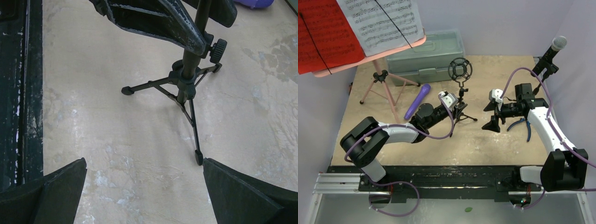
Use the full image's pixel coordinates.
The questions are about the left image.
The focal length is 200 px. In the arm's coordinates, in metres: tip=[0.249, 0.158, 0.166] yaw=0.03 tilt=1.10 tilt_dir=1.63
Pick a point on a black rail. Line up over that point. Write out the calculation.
Black rail: pixel (2, 93)
Spot straight below the gripper: (150, 178)
Gap right in the image: about -0.261 m
Gap up in the image: about 0.146 m
Image right, in the arm's axes = (cos(yaw), sin(yaw)) = (cos(0.03), sin(0.03)) = (1.000, 0.030)
Image up, in the arm's axes = (-sin(yaw), cos(yaw)) = (-0.030, 1.000)
Move = gap right * image right + gap up * image up = -0.261 * (1.000, 0.030) + 0.146 * (-0.030, 1.000) = (-0.265, 0.138) m
Goal = tip + move = (0.249, 0.158) + (-0.265, 0.138) = (-0.016, 0.296) m
Distance to move = sqrt((-0.265)^2 + 0.138^2) = 0.299 m
Lined up before the move (within 0.02 m)? 0.299 >= 0.02, so no
